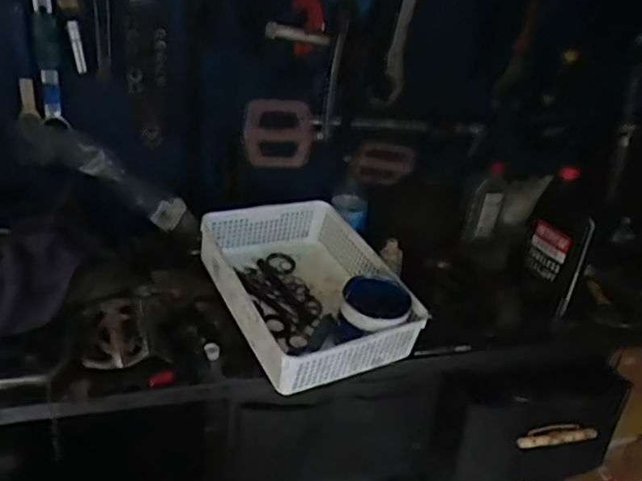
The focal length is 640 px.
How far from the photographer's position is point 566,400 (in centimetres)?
105.5

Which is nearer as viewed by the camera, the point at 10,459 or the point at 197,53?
the point at 10,459

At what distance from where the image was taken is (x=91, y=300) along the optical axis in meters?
0.882

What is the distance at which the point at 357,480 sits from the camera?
107.8 centimetres

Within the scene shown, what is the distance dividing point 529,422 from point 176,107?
79.9 cm

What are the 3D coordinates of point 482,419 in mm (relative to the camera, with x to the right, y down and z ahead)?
(265, 293, 1043)

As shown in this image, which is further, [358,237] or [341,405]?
[358,237]

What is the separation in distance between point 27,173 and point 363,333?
1.904 ft

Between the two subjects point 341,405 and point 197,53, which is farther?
point 197,53

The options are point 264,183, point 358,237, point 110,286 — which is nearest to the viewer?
point 110,286

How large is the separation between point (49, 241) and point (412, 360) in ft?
1.856

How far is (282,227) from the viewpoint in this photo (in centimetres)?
111.6

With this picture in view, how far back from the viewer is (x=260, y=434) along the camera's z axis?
0.979 meters

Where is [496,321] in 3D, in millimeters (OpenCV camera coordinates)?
(305, 140, 1107)

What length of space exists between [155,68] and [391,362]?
613 mm

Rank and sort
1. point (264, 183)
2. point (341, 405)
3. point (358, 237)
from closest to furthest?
point (341, 405)
point (358, 237)
point (264, 183)

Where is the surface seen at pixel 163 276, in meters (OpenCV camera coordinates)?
(-0.259, 0.059, 1.043)

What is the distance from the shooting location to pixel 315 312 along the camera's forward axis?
3.345ft

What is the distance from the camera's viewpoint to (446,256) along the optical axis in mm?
1201

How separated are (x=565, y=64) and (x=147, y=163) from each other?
0.798 metres

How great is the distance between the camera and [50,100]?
1.041 meters

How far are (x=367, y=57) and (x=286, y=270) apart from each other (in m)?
0.425

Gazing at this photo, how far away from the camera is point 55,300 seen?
87.6 cm
